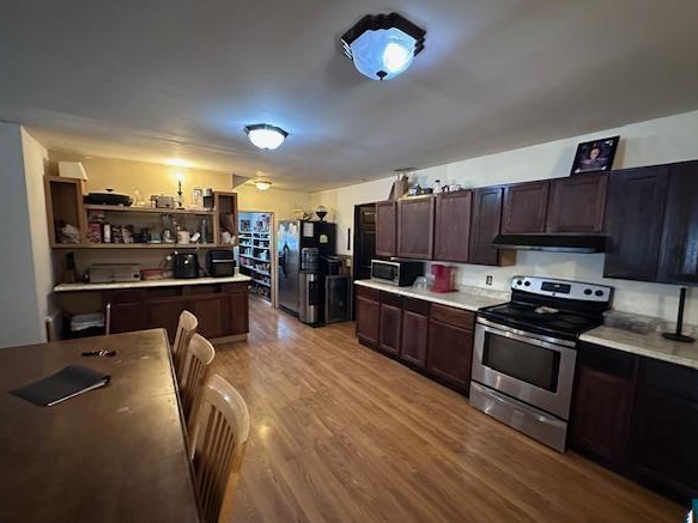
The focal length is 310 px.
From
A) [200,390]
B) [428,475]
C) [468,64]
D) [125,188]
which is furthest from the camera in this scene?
[125,188]

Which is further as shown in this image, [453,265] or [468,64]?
[453,265]

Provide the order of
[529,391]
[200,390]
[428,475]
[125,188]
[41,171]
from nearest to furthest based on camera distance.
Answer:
[200,390]
[428,475]
[529,391]
[41,171]
[125,188]

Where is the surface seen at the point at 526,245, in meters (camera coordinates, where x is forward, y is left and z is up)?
(2.64, -1.52, 0.13)

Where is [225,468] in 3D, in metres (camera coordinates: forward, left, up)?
(0.96, 0.39, -0.66)

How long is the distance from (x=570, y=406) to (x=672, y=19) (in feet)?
7.40

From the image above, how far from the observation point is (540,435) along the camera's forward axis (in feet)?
7.57

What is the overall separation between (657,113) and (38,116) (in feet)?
15.6

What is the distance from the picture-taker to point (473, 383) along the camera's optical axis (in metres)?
2.80

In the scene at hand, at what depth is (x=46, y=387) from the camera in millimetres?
1440

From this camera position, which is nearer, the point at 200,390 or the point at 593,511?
the point at 200,390

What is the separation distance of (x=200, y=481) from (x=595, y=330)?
2633mm

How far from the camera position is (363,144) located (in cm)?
307

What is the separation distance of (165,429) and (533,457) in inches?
94.2

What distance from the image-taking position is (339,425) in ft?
8.11

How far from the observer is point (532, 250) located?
9.64 feet

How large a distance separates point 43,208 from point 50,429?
128 inches

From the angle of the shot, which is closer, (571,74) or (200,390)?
(200,390)

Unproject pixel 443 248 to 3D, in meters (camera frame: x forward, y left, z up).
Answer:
(3.50, -1.08, 0.14)

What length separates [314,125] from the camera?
102 inches

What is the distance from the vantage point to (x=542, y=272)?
293 centimetres

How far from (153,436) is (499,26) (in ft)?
7.05

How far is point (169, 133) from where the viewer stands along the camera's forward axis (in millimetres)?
2924
